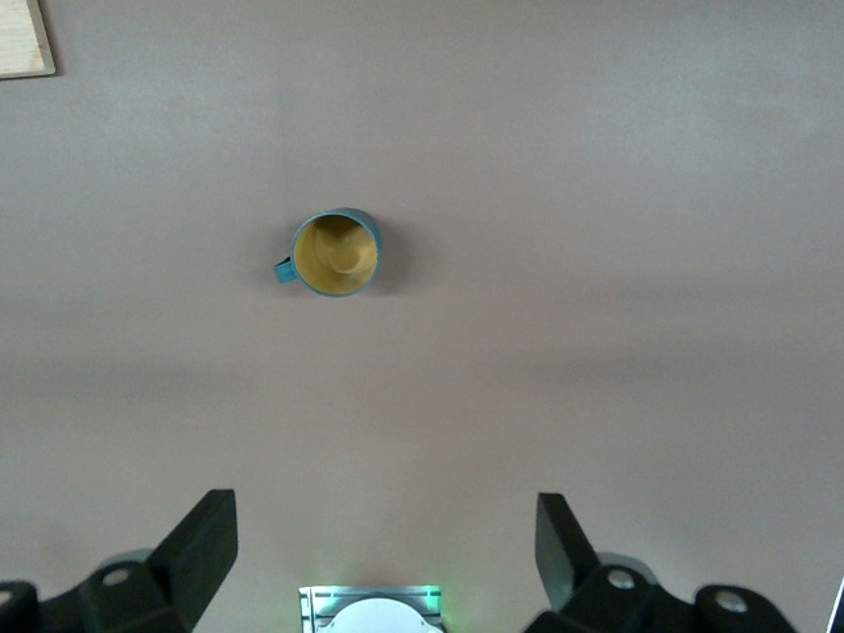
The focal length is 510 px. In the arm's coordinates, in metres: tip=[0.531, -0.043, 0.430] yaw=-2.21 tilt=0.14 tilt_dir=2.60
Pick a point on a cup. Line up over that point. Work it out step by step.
Cup: at (335, 249)
Going straight down, the gripper lands at: (406, 274)
Offset right in the image ~ -0.079 m
Offset up in the image ~ 0.030 m
Image right, in the arm's axes = (cos(yaw), sin(yaw)) = (cos(-2.21), sin(-2.21)) = (-0.597, -0.803)
Image up, in the arm's axes = (-sin(yaw), cos(yaw)) = (0.803, -0.597)
Move = offset right * image right + offset up * image up = -0.079 * (-0.597, -0.803) + 0.030 * (0.803, -0.597) = (0.071, 0.046) m
Goal = tip + move = (0.531, -0.043) + (0.071, 0.046) = (0.602, 0.003) m
Distance to move = sqrt(0.071**2 + 0.046**2) = 0.085 m
Lined up to begin with (within 0.02 m)? 0.085 >= 0.02, so no
